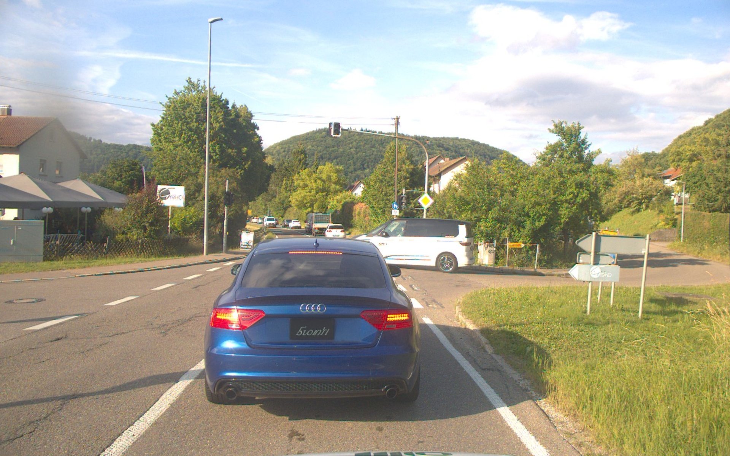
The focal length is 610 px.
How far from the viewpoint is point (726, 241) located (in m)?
37.7

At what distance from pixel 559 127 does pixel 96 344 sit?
24.5m

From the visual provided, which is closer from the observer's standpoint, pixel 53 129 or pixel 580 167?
pixel 580 167

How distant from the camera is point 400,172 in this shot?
52.7m

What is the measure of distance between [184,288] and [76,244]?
1380 cm

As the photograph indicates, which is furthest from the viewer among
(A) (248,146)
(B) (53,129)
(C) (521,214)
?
(A) (248,146)

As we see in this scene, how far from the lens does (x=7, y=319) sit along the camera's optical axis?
1078cm

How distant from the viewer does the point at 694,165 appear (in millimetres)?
63697

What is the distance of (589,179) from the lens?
27.3m

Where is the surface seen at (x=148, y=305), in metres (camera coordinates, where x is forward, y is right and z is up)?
(12.22, -4.43, -1.54)

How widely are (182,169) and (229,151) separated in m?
14.8

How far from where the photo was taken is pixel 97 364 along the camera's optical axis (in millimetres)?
6747

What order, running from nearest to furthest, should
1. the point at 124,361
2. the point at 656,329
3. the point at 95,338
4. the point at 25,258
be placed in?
the point at 124,361, the point at 95,338, the point at 656,329, the point at 25,258

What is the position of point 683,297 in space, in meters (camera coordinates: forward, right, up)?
(15.80, 8.05, -1.79)

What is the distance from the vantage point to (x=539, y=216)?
88.6 ft

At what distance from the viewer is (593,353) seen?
7304 mm

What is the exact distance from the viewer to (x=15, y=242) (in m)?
22.6

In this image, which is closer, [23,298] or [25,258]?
[23,298]

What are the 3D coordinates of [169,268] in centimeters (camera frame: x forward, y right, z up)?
(2236, -733, -153)

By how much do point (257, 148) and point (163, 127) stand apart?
10587mm

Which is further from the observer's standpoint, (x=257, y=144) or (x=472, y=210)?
(x=257, y=144)

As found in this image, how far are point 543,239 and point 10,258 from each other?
21373 mm

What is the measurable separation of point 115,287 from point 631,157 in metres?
75.6
